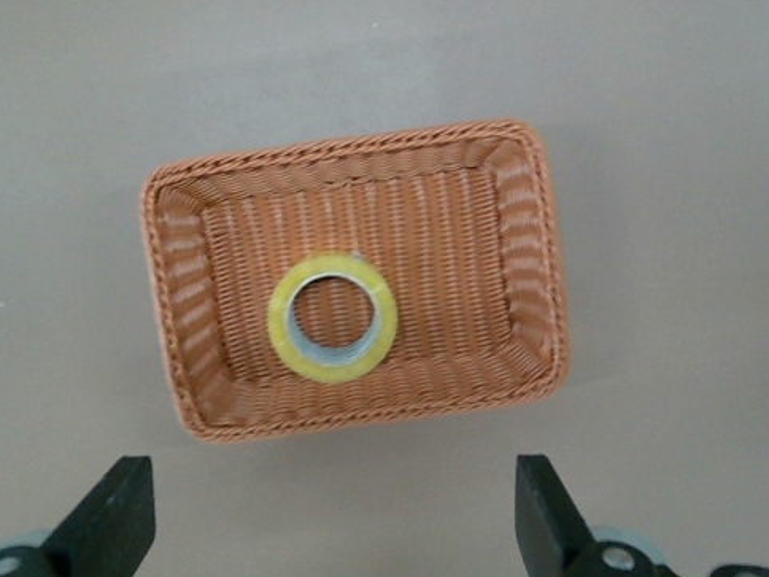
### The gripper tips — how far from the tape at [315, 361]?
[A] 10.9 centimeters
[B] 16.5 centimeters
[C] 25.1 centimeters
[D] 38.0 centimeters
D

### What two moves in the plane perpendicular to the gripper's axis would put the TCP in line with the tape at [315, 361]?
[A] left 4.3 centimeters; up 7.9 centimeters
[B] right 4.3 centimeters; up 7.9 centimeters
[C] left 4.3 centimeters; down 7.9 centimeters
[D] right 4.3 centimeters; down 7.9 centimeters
C

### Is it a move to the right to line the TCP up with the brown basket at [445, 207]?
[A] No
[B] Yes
B

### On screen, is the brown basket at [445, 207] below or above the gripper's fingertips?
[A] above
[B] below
A

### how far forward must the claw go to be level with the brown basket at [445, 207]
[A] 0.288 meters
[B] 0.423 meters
B

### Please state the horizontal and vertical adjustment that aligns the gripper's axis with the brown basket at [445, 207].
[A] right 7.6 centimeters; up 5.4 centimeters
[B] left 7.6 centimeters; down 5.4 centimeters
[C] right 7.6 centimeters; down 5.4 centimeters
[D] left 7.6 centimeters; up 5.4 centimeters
A

